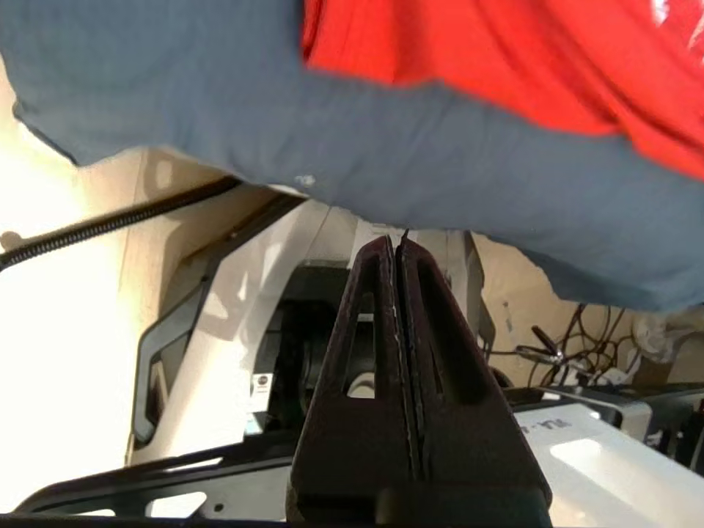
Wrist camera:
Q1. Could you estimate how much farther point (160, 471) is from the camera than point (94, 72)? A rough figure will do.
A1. 6 cm

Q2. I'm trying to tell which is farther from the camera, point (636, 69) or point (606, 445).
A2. Point (606, 445)

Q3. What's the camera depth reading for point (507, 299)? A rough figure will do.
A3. 113 cm

